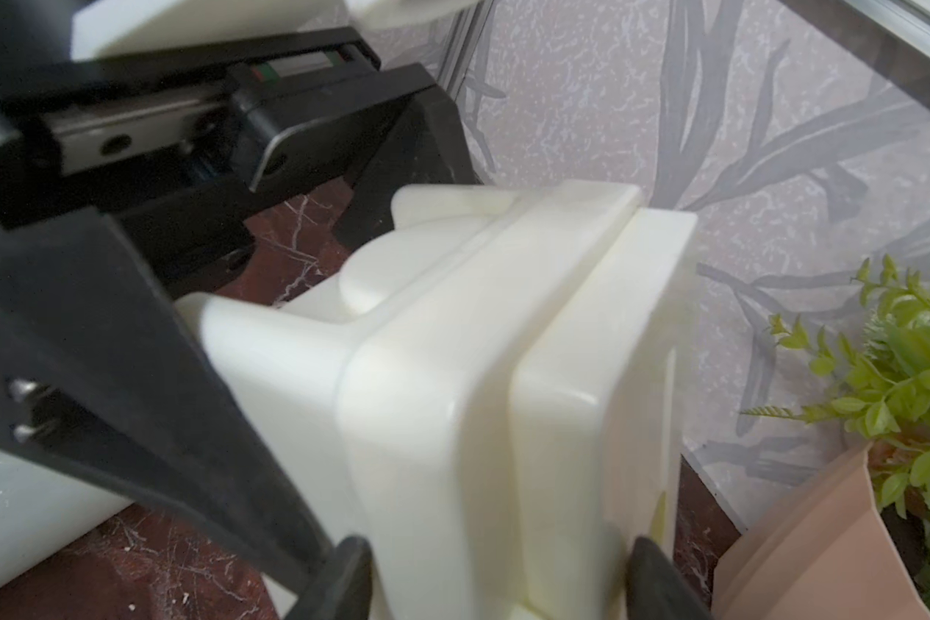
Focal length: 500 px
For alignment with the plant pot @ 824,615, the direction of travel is right.
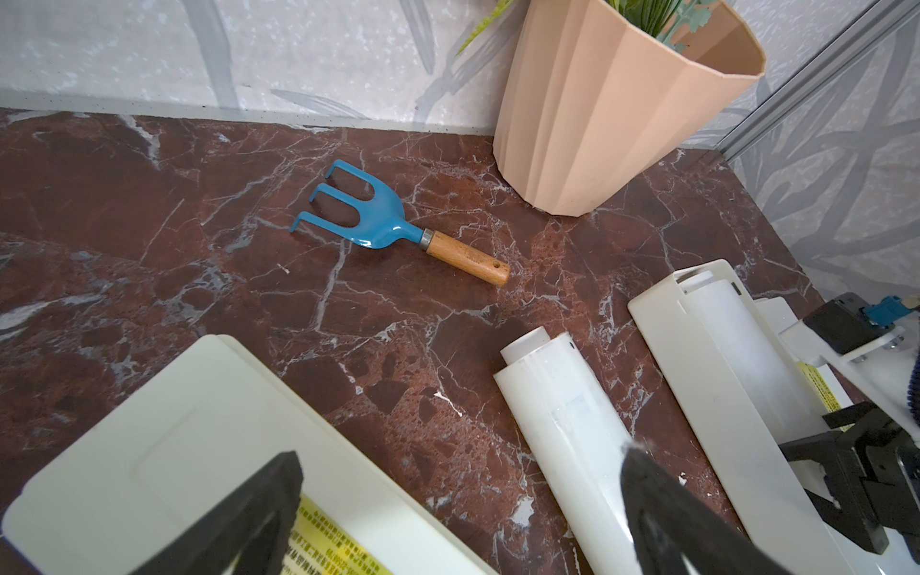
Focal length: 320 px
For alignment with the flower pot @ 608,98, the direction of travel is right.
